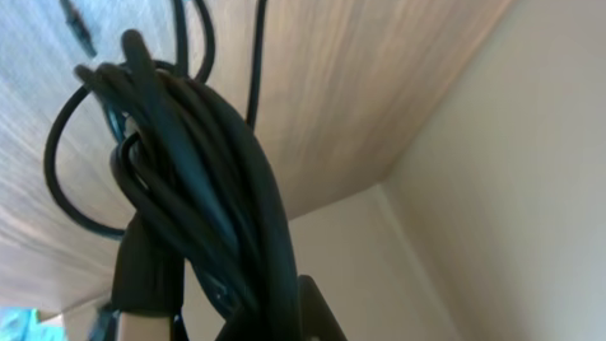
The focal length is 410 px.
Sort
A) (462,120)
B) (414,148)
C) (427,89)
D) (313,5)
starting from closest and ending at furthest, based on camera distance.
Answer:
(313,5), (427,89), (462,120), (414,148)

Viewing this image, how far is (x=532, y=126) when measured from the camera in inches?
21.64

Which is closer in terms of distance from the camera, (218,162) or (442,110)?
(218,162)

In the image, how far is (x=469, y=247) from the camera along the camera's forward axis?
2.628 ft

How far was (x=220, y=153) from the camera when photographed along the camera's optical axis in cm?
9.6

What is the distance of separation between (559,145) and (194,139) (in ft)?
1.800

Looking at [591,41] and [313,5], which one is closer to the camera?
[313,5]

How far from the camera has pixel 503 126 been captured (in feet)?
1.956

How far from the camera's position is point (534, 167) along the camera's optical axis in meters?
0.575

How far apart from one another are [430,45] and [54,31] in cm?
40.0

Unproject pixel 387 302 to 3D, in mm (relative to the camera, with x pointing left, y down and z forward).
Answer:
(-190, 297, 957)

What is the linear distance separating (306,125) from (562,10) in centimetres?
31.6

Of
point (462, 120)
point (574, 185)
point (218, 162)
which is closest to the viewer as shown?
point (218, 162)

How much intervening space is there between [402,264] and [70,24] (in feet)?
2.933

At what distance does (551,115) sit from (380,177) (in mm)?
485

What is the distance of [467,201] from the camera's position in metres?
0.748

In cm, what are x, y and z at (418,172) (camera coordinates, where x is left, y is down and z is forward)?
(-23.6, 0.3, 86.1)

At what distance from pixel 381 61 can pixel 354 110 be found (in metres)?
0.103

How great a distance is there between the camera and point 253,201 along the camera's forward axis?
3.64 inches

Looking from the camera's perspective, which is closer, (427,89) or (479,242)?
(427,89)

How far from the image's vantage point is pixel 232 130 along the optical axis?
0.098 m

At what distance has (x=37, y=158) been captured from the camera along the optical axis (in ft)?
1.190

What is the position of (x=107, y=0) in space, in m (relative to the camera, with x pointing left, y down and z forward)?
(0.124, -0.108, 0.251)
